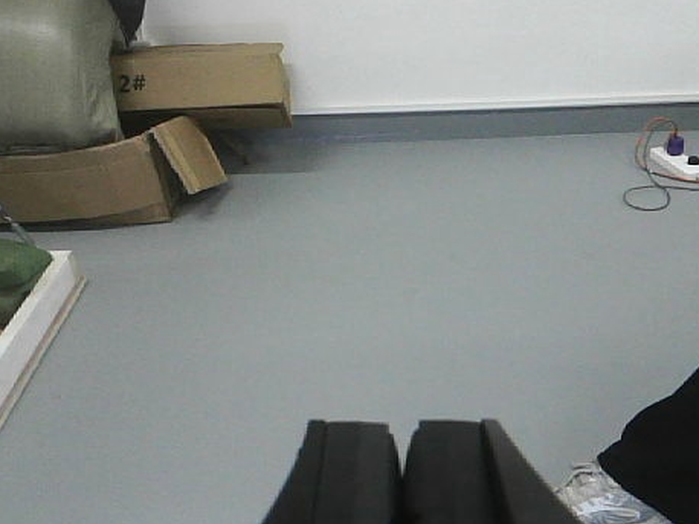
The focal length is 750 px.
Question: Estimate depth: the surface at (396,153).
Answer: 2.52 m

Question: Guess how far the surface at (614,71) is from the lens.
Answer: 2.47 m

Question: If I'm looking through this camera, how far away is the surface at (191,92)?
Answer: 2.24 m

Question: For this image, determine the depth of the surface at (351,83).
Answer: 2.52 m

